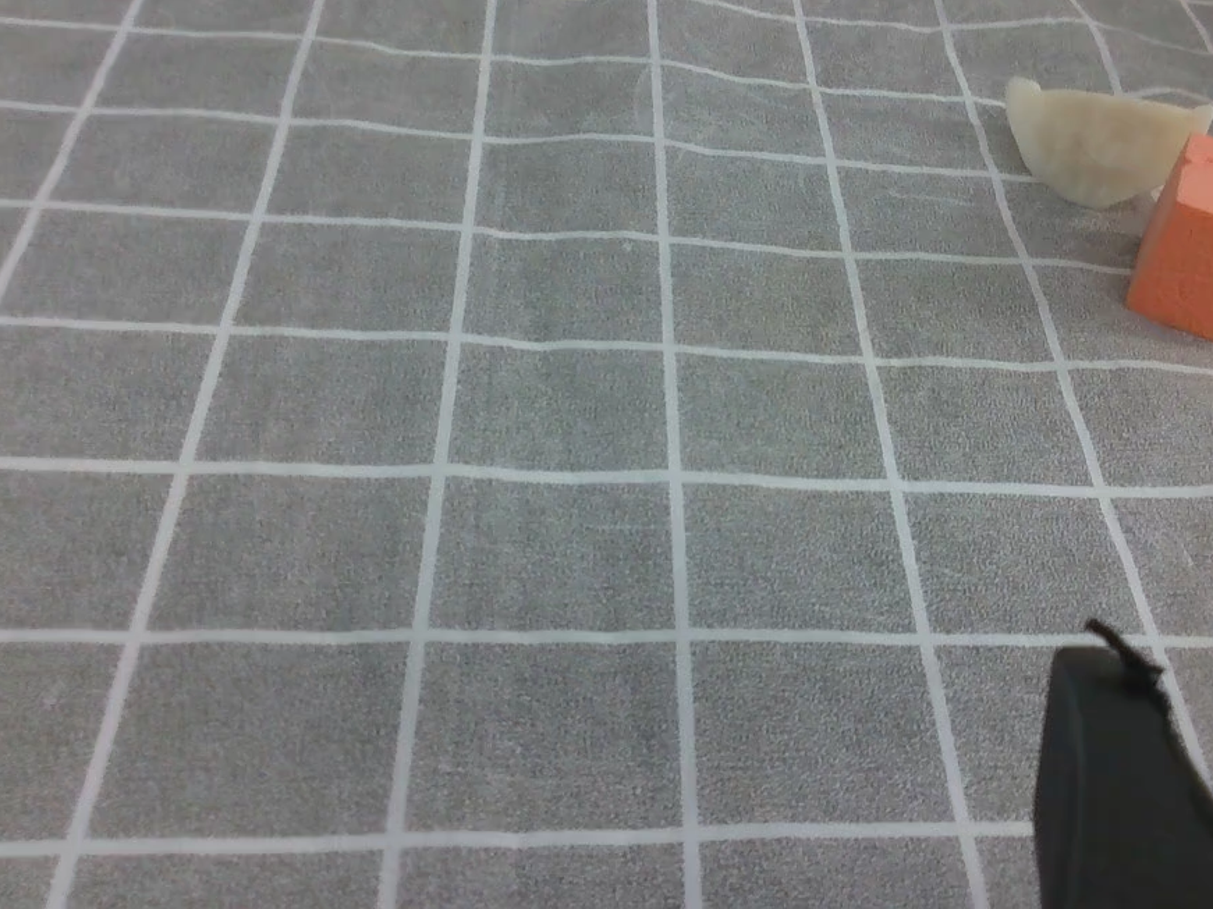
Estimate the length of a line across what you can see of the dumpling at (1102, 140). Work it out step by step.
Physical span ≈ 3.3 cm
Endpoints: (1093, 207), (1110, 93)
Span in pixels = √((1110 - 1093)² + (207 - 93)²) = 115 px
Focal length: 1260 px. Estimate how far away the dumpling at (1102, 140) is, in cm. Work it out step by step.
Depth = focal length × physical span / span in pixels = 1260 × 3.3 / 115 = 36.2 cm
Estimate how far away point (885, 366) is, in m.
0.30
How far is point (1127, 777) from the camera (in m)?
0.09
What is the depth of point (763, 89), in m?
0.38
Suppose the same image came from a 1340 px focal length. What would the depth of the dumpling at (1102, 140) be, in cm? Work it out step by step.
Depth = focal length × physical span / span in pixels = 1340 × 3.3 / 115 = 38.5 cm
